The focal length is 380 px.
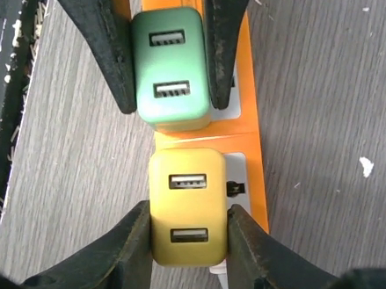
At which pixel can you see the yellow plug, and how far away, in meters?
(187, 205), 0.123 meters

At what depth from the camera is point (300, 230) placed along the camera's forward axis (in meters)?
0.200

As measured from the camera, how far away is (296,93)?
204 millimetres

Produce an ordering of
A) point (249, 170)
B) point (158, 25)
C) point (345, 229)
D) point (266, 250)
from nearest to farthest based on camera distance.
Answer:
point (266, 250), point (158, 25), point (249, 170), point (345, 229)

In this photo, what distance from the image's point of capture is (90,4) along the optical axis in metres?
0.099

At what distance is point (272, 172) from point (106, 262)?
0.437ft

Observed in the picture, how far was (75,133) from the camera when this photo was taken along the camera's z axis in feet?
0.700

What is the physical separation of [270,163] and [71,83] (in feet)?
0.389

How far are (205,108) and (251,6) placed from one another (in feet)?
0.357

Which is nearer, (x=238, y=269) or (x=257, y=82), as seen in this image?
(x=238, y=269)

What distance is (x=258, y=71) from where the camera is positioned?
0.206 metres

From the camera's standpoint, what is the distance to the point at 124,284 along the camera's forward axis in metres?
0.088

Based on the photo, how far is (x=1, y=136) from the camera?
8.57 inches

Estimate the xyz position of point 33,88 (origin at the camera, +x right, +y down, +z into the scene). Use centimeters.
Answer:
(-9.0, -3.2, 21.7)

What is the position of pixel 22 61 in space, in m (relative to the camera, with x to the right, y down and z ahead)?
(-0.097, -0.047, 0.219)

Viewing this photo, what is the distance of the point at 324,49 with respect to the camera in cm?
20.4

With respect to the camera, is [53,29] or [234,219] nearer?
[234,219]
